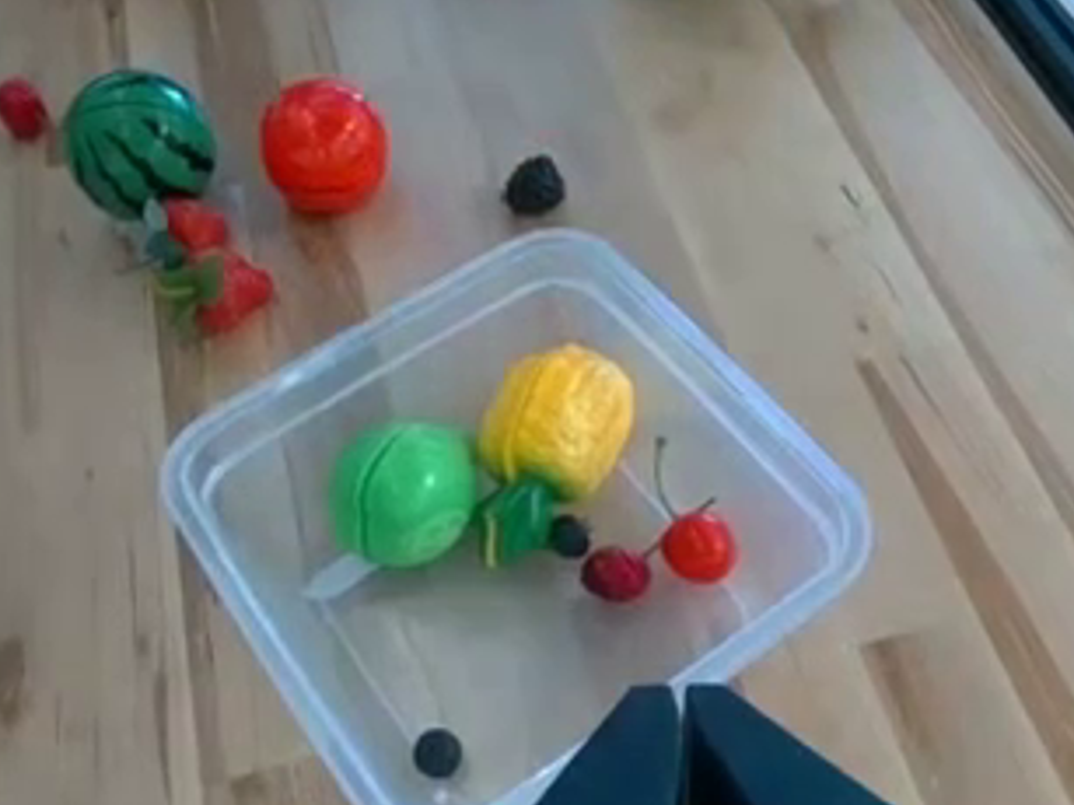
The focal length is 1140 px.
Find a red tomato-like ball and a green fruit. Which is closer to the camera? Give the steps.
Red tomato-like ball: at (323, 134), depth: about 47.2 cm
Green fruit: at (400, 488), depth: about 37.6 cm
Compare the depths: 37.6 < 47.2
Answer: green fruit
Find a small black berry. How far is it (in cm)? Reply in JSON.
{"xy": [533, 187], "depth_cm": 48.3}
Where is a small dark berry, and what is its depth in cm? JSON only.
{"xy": [439, 750], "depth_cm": 36.5}
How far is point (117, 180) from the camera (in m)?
0.462
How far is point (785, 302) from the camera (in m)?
0.462
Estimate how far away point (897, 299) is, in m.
0.459
